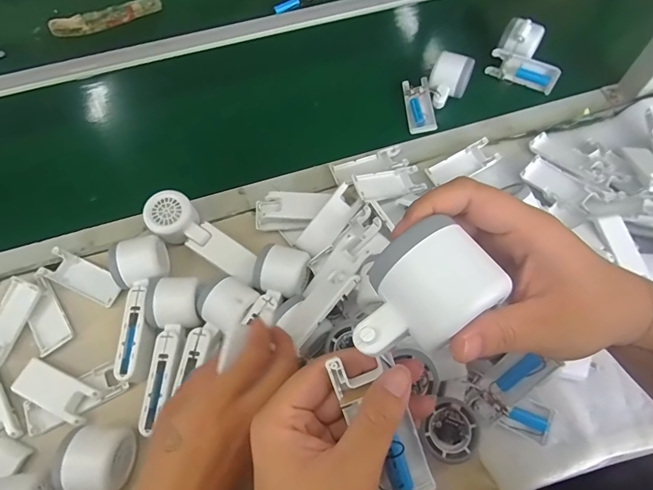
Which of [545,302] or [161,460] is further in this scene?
[161,460]

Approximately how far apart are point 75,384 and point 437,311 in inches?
16.88

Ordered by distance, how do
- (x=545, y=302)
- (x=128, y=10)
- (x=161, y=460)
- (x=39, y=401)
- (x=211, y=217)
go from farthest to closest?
(x=128, y=10), (x=211, y=217), (x=39, y=401), (x=161, y=460), (x=545, y=302)

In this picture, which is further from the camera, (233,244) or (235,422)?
(233,244)

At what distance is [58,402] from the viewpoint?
44.0 centimetres

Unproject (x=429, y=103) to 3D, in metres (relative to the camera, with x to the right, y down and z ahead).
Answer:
(0.159, -0.218, 0.618)

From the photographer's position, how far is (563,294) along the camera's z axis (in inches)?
8.23

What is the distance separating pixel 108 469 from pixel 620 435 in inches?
20.23

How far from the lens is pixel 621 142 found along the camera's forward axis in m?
0.552

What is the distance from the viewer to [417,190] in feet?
1.759

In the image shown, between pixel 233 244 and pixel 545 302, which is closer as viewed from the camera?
pixel 545 302

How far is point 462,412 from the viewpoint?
1.277 feet

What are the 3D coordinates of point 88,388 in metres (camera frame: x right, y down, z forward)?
(-0.259, 0.156, 0.447)

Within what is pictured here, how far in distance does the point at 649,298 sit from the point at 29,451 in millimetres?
570

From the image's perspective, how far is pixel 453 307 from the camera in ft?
0.660

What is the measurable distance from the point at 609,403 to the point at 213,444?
1.338 ft

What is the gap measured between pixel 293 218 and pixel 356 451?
0.343 m

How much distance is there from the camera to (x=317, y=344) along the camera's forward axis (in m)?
0.425

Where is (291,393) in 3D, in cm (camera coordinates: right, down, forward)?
(-2.1, 8.7, 23.7)

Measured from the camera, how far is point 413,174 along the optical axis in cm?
55.1

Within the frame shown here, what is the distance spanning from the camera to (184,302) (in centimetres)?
45.5

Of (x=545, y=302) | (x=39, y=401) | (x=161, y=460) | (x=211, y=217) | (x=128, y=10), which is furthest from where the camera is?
(x=128, y=10)

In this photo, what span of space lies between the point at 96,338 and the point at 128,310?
0.233 ft
